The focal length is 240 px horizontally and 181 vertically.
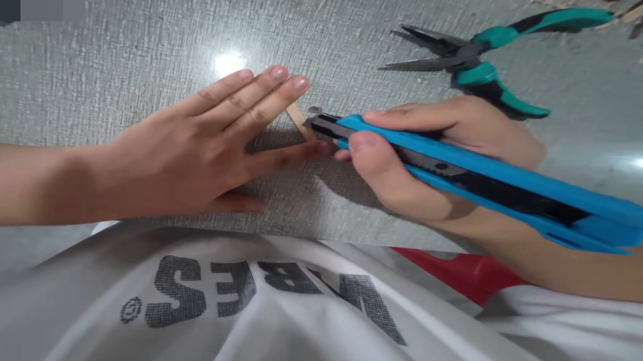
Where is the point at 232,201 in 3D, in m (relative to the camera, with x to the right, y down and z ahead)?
(-0.068, 0.024, 0.181)

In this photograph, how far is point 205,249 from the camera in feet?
0.656

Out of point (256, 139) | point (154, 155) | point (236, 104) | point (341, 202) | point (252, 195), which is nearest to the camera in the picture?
point (154, 155)

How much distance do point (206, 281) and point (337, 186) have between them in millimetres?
155

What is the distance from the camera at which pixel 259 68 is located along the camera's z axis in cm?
16.1

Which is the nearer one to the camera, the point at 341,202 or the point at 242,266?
the point at 242,266

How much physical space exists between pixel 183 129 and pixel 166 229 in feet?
0.474

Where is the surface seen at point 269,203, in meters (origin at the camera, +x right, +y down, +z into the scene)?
(-0.046, 0.028, 0.217)

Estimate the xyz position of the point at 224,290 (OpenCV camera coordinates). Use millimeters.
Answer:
(-73, 114, 180)

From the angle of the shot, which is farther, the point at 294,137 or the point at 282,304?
the point at 294,137

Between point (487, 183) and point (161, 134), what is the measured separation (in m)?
0.175

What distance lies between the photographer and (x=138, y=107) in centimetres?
13.5

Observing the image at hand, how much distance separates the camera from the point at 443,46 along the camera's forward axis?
209mm

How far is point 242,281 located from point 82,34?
27.0 cm

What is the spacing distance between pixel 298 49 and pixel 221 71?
0.060m

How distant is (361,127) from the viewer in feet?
0.538

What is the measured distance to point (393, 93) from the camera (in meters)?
0.216

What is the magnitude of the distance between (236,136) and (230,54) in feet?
0.269

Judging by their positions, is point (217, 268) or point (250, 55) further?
point (217, 268)

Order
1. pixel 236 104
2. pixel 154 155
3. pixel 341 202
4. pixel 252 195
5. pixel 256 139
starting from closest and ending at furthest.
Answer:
1. pixel 154 155
2. pixel 236 104
3. pixel 256 139
4. pixel 252 195
5. pixel 341 202

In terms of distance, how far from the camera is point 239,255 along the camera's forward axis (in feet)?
0.736

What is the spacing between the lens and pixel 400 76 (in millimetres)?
212

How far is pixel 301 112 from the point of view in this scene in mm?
190
